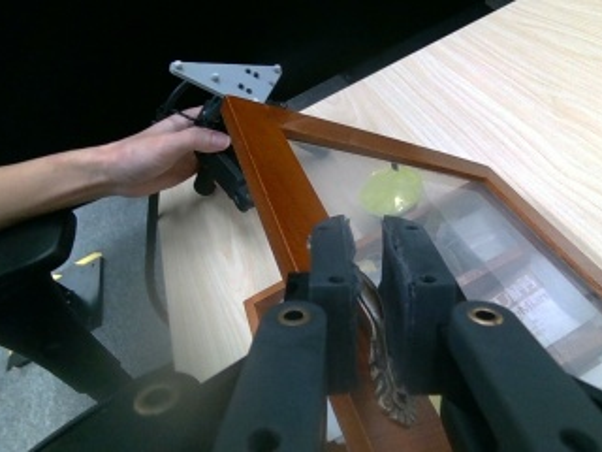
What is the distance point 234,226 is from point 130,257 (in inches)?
54.27

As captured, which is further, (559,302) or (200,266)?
(200,266)

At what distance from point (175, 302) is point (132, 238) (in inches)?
57.31

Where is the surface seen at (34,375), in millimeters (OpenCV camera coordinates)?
(-905, 511, 1442)

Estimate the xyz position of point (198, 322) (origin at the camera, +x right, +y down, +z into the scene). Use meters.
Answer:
(-0.092, 0.087, 0.374)

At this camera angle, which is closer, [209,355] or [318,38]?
[209,355]

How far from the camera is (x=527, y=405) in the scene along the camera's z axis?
5.0 centimetres

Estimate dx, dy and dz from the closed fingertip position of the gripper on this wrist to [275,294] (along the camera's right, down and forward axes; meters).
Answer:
(-0.034, 0.039, 0.175)

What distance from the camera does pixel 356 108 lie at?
485 millimetres

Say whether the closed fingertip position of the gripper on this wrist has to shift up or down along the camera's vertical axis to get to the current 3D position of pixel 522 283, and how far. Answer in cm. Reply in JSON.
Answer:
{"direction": "down", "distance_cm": 2.7}

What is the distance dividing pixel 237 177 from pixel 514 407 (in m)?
0.335

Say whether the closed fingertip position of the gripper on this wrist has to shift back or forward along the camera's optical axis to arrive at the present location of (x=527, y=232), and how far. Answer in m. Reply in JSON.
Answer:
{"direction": "forward", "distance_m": 0.150}

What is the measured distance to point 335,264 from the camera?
86mm

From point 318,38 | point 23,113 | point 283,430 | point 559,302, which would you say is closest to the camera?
point 283,430

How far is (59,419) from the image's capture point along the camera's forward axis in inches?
50.86

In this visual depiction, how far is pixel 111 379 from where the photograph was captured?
53.8cm

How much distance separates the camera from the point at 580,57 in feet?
1.304

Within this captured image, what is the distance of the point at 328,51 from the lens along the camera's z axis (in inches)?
30.36

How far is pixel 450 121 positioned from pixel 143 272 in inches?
55.74

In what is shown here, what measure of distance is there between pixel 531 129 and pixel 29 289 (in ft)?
1.646

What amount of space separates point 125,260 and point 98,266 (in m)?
0.120

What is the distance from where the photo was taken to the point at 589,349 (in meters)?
0.204

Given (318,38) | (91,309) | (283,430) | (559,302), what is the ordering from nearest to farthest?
(283,430), (559,302), (318,38), (91,309)

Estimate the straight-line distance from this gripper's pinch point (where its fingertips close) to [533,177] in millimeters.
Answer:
289

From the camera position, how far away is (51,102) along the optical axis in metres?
0.667

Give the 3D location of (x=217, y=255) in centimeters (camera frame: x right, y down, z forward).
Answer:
(-8.4, 2.9, 41.8)
